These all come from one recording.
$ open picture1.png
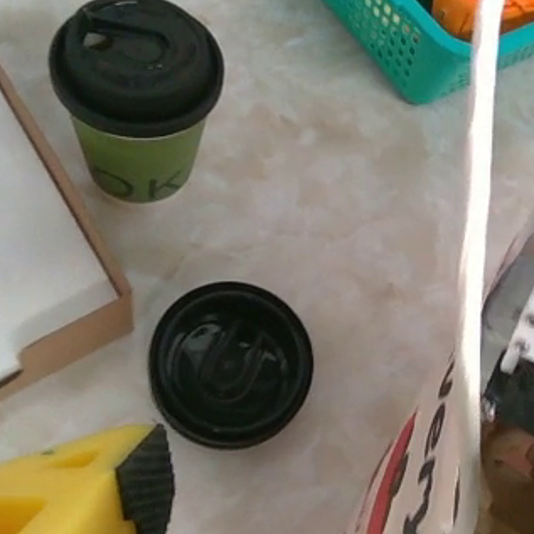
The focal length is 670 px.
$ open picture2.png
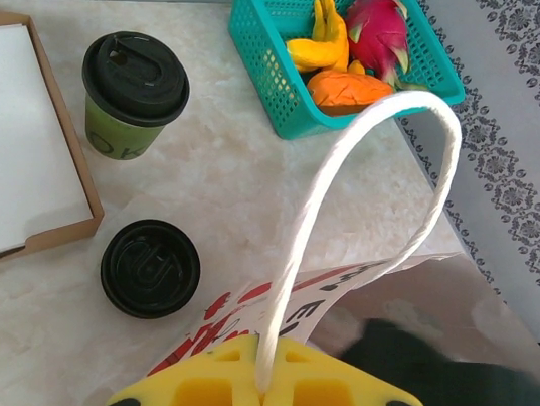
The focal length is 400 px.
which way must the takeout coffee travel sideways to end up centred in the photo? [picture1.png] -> right
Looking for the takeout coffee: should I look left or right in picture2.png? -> left
